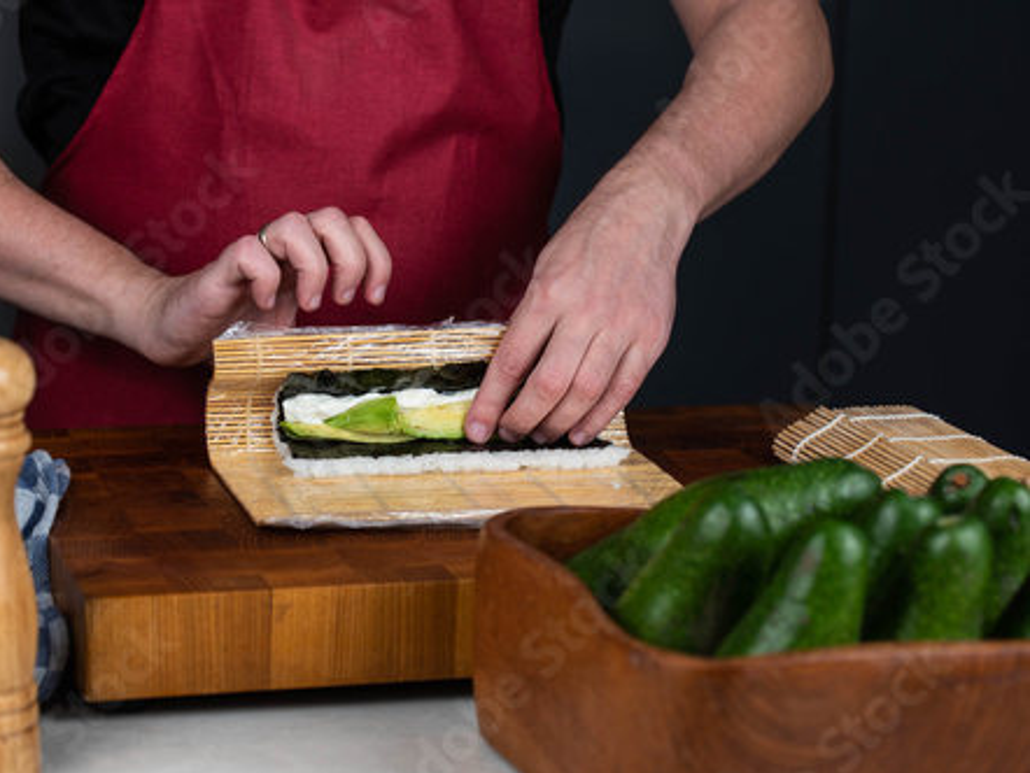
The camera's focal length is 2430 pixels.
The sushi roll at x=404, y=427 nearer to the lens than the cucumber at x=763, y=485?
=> no
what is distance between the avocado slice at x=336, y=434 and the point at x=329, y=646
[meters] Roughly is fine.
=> I'd say 0.25 m.
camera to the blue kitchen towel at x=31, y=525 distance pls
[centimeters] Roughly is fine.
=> The depth is 119 cm.
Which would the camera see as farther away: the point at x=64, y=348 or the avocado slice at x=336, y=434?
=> The point at x=64, y=348 sits farther back.
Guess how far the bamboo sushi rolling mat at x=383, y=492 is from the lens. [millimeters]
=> 1283 mm, roughly.
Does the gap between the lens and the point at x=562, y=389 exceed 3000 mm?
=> no
